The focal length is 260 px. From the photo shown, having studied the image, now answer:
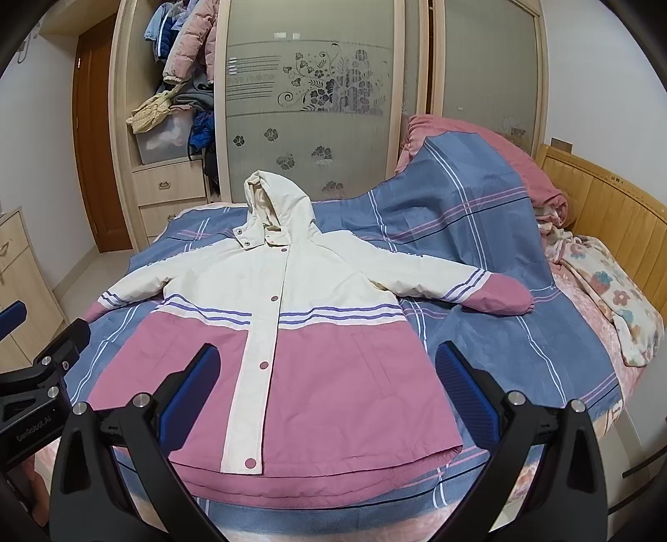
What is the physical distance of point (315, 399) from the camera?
1.077 ft

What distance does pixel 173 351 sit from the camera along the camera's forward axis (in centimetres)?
36.0

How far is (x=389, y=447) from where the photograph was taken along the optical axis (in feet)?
0.893

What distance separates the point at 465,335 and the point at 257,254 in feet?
1.704

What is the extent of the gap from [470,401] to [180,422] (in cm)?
10.6

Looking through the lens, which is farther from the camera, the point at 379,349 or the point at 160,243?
the point at 160,243

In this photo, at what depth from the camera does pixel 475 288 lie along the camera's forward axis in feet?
1.843

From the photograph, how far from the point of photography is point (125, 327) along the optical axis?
1.335 ft

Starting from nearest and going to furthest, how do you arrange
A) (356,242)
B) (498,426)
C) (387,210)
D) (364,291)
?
(498,426), (364,291), (356,242), (387,210)

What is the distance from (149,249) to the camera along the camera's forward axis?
2.244ft

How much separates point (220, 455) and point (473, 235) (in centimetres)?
77.6

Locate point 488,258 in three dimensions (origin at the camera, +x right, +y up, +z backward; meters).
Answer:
(0.466, 0.037, -0.670)

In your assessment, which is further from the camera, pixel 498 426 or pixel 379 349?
pixel 379 349

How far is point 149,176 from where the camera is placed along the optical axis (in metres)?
1.000

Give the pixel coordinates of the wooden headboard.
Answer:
[604, 208]

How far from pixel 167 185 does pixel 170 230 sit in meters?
0.442

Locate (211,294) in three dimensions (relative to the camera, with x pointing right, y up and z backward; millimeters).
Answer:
(-256, -48, -495)

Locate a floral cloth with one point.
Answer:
(617, 300)

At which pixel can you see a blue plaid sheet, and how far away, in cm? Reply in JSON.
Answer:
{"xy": [480, 333], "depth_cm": 46.9}

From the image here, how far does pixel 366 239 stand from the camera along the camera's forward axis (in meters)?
0.782
